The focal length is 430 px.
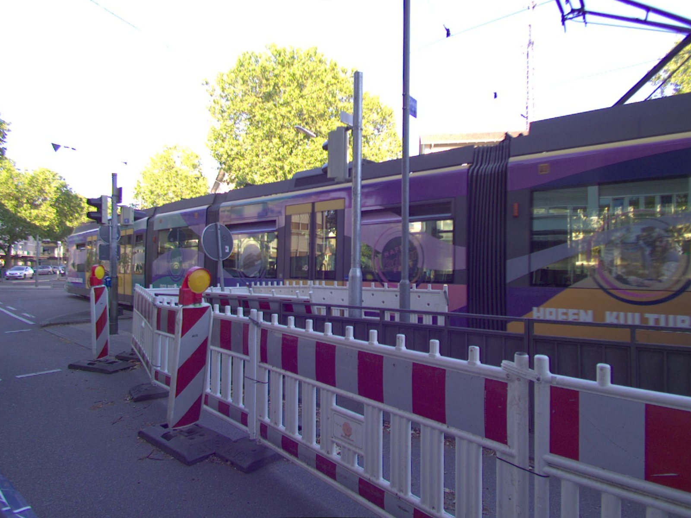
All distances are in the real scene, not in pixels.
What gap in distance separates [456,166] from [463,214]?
752 mm

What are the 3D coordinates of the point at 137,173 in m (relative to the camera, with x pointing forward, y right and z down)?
(60.37, -29.74, -11.89)

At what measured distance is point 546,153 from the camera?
18.6 ft

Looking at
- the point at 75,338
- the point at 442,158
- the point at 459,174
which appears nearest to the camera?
the point at 459,174

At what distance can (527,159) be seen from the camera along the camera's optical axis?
5.80 m

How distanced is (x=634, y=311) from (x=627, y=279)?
37 cm

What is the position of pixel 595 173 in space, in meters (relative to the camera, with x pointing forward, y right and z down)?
(5.33, 3.02, -1.00)

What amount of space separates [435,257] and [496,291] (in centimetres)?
103

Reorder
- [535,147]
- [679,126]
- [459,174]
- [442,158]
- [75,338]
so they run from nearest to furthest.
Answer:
[679,126]
[535,147]
[459,174]
[442,158]
[75,338]

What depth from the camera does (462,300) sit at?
6.30m

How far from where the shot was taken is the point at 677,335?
4849 mm

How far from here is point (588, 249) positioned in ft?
17.7

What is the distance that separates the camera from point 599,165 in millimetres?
5310

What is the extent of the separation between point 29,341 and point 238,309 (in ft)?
17.8

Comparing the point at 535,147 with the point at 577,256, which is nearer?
the point at 577,256

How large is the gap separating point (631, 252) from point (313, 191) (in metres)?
5.09

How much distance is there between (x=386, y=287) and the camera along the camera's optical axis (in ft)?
20.3

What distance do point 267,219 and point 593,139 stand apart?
5856 mm

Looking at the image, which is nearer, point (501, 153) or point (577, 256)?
point (577, 256)

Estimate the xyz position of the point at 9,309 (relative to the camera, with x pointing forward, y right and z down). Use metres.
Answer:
(14.45, -11.60, 1.69)

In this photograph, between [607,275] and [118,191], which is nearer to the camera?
[607,275]

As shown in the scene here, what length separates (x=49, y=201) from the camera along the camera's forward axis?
64.5 meters

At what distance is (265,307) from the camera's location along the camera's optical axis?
5.49 meters
